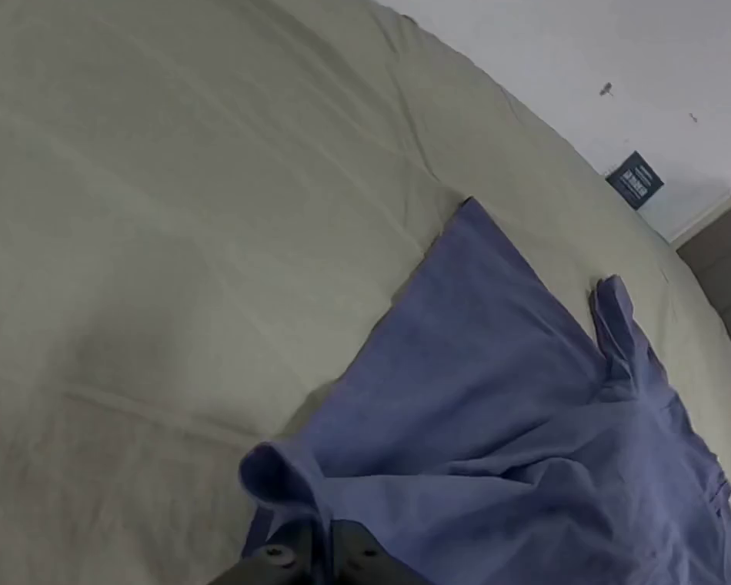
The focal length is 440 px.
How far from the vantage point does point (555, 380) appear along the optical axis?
0.328 meters

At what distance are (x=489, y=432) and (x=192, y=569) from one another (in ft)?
0.632

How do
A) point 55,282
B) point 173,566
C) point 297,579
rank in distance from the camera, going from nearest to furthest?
point 297,579 < point 173,566 < point 55,282

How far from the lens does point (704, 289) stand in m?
1.088

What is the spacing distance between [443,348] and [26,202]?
0.826ft

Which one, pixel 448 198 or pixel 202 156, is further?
pixel 448 198

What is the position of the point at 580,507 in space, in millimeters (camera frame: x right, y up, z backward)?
(146, -137, -245)

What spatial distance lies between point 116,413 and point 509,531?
0.207 m

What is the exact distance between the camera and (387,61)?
1.795ft

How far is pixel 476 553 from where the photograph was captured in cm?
19.2

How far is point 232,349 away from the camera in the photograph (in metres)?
0.195

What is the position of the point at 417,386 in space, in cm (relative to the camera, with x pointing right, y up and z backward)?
(3.0, -5.3, -24.3)

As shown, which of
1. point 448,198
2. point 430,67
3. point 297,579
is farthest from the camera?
point 430,67

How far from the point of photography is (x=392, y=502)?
182mm

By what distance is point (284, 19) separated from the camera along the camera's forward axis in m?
0.450

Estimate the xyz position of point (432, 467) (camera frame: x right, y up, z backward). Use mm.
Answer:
(37, -93, -221)

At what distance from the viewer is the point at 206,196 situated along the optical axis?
0.236 metres

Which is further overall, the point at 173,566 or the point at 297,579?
the point at 173,566

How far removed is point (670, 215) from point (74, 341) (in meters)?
1.651

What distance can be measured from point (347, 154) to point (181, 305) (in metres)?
0.201

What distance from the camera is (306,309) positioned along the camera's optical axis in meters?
0.232

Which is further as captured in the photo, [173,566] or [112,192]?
[112,192]

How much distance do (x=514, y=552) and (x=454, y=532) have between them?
4.8 centimetres
